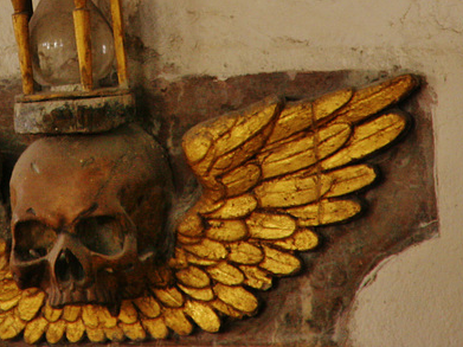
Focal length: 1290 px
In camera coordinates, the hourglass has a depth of 116.5 cm.
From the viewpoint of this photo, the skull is 113.8 cm away.
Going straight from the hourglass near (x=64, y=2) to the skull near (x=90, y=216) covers 19.4 cm.
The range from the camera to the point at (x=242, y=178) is 116.5 cm.
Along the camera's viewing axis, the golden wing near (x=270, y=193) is 116.8 cm out.
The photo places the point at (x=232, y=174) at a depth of 116.5 cm.
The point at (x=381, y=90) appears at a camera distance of 114.7 cm.
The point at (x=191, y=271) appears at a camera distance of 118.9 cm.
